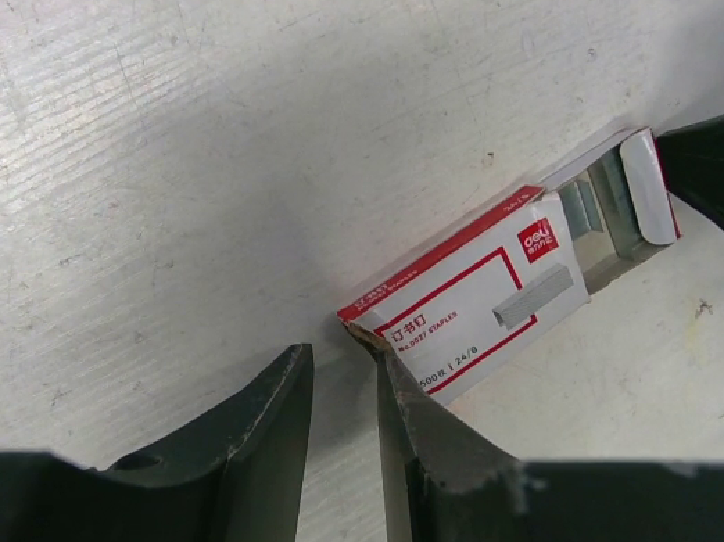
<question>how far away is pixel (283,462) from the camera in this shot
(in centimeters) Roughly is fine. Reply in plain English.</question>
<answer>From the lens, pixel (283,462) is about 10 centimeters away.</answer>
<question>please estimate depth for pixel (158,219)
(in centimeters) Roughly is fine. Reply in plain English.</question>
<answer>In camera coordinates, pixel (158,219) has a depth of 13 centimeters.</answer>
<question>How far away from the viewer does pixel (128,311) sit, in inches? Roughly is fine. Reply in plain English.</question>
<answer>The camera is separated from pixel (128,311) by 5 inches.</answer>
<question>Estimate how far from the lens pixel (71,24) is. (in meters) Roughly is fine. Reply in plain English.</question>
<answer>Seen from the camera, pixel (71,24) lies at a depth of 0.12 meters.</answer>
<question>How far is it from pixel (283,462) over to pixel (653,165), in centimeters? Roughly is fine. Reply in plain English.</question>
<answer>From pixel (283,462) to pixel (653,165) it is 13 centimeters.</answer>
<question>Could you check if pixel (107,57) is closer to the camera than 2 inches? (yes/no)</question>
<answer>No.</answer>
